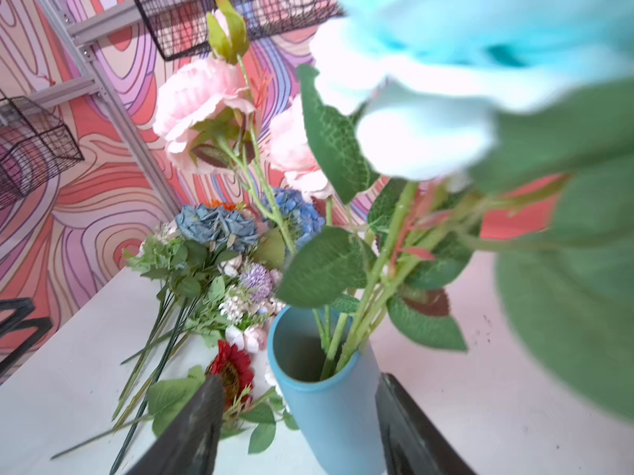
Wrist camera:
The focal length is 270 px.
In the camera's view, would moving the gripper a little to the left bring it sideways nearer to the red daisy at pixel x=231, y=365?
yes
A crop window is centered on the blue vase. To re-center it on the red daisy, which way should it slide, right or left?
left
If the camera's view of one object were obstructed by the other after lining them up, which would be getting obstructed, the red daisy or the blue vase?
the red daisy
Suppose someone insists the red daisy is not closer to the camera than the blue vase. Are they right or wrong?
right
